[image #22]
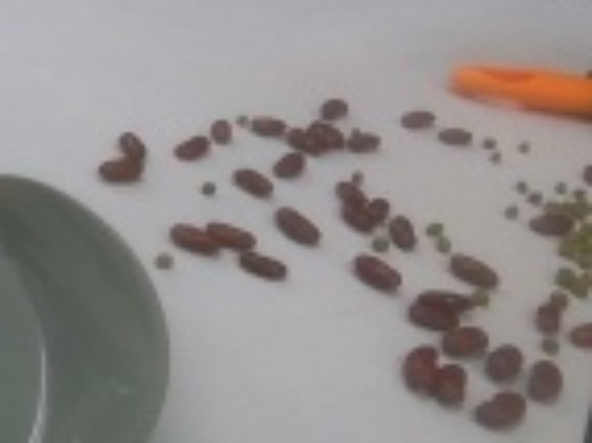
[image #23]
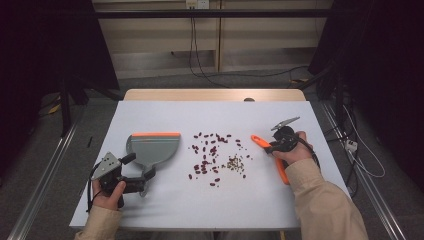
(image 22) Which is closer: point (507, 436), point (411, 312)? Point (507, 436).
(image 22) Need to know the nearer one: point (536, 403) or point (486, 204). Point (536, 403).
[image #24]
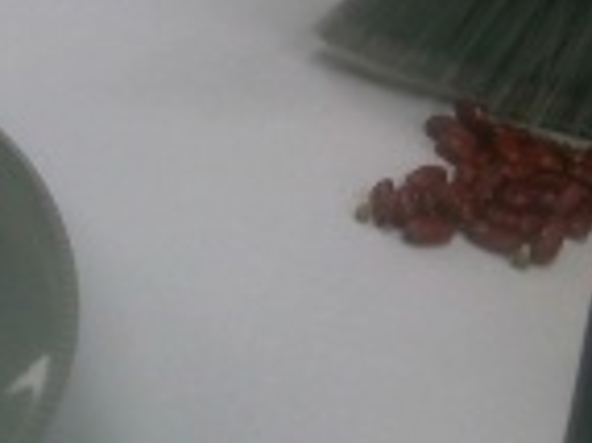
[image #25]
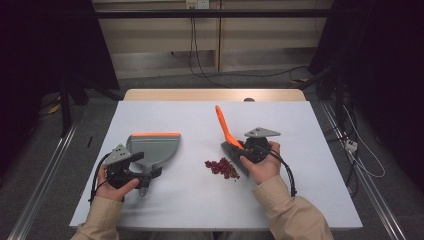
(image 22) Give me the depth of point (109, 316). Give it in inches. 8.3 inches.
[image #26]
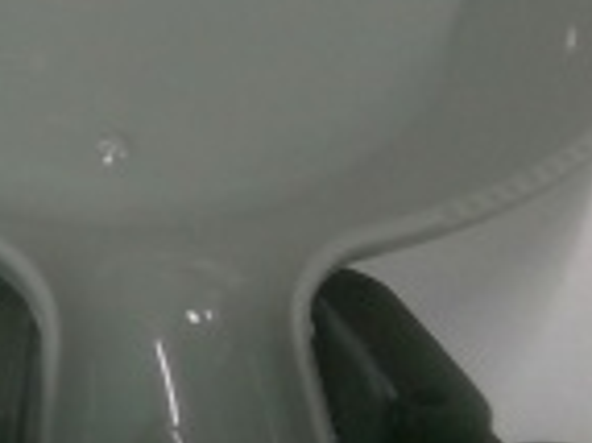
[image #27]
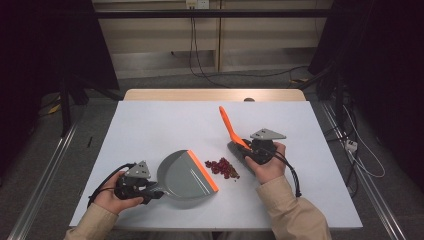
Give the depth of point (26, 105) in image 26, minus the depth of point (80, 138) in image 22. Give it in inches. -7.9 inches.
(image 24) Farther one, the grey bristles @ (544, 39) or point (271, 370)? The grey bristles @ (544, 39).
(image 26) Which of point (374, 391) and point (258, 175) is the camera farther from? Point (258, 175).
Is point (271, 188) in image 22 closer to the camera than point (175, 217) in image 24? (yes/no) No.
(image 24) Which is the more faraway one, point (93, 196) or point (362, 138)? Point (362, 138).
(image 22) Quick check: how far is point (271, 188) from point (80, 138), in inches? 2.8 inches.
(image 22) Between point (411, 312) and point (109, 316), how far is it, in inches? 4.0 inches.
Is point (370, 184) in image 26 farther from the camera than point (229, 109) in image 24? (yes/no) No.
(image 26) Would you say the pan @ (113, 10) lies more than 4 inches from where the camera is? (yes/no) Yes.
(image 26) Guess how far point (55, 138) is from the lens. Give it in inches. 4.8 inches.
